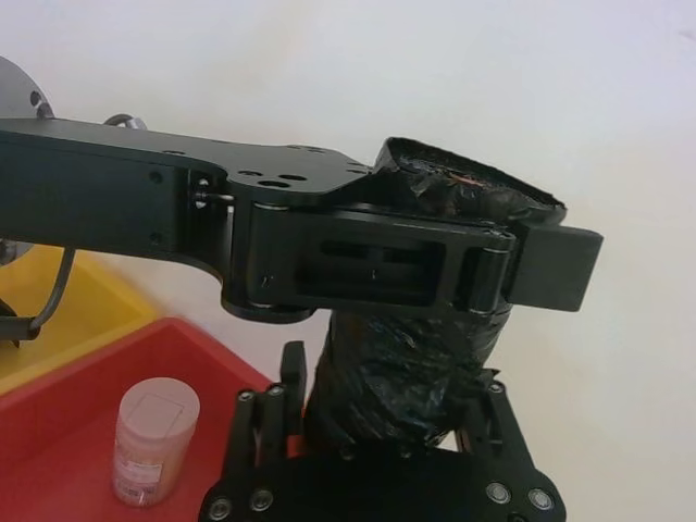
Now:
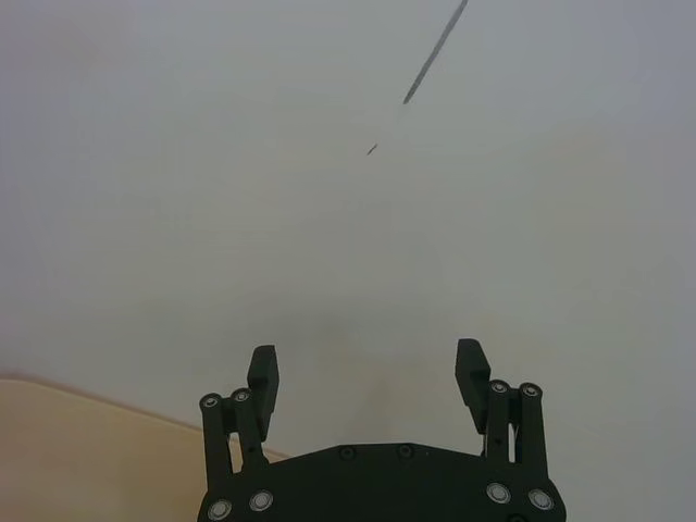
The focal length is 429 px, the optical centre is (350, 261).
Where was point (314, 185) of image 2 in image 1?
out of view
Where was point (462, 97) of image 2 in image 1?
out of view
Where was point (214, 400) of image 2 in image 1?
on the gripper
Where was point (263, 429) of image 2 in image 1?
on the gripper
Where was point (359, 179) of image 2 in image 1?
out of view
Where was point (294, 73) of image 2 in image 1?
out of view
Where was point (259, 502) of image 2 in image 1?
on the gripper
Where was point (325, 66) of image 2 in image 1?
out of view
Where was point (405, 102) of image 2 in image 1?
out of view
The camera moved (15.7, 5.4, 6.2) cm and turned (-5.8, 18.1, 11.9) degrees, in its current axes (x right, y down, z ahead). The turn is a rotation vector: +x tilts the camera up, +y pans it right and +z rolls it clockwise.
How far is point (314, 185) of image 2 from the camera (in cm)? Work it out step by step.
Same point in image 1: out of view, so can't triangulate
Depth by eye ~ 20.9 cm
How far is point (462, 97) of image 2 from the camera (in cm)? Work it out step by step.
Same point in image 1: out of view, so can't triangulate
Depth by eye ~ 18.3 cm
